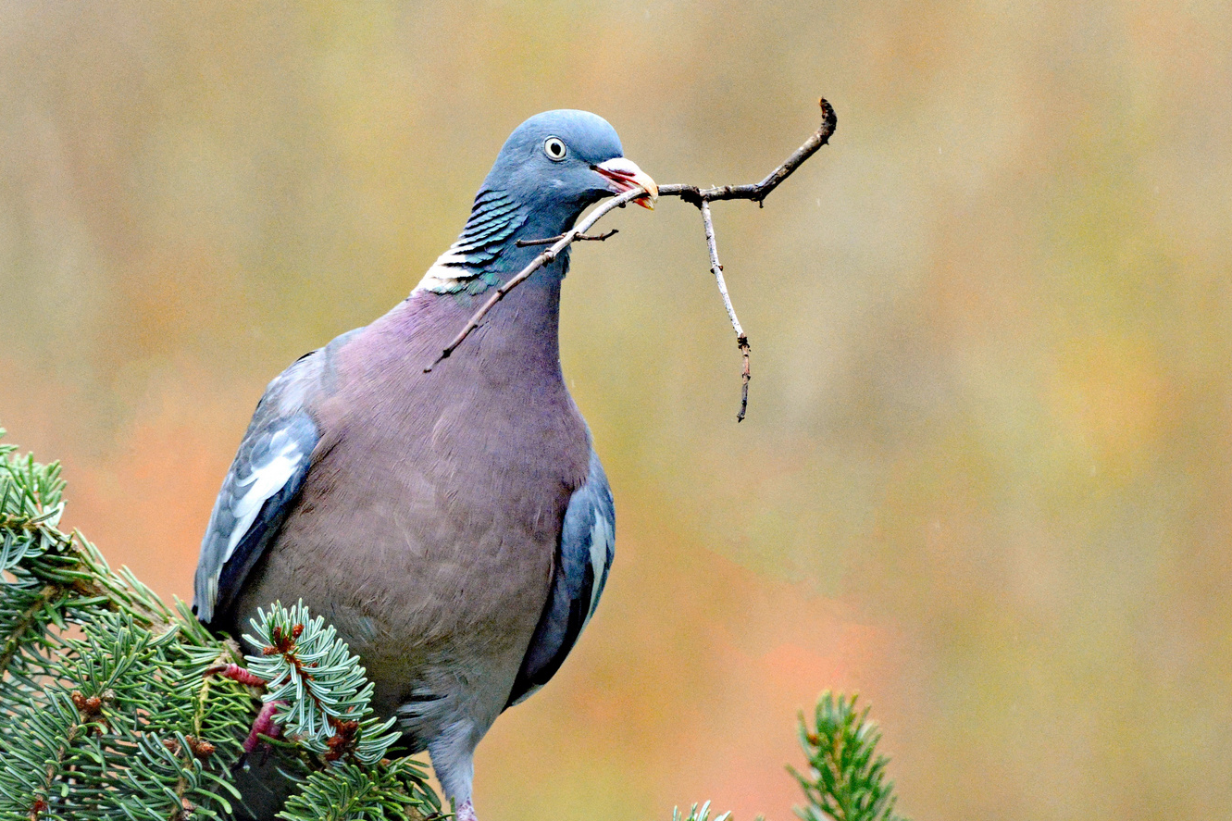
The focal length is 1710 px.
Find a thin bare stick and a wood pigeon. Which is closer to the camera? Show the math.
Thin bare stick: pixel (536, 267), depth ≈ 56.0 cm
Wood pigeon: pixel (435, 478), depth ≈ 72.5 cm
Depths: 56.0 < 72.5
Answer: thin bare stick
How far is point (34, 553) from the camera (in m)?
0.659
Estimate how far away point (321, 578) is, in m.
0.736
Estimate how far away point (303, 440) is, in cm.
74.2
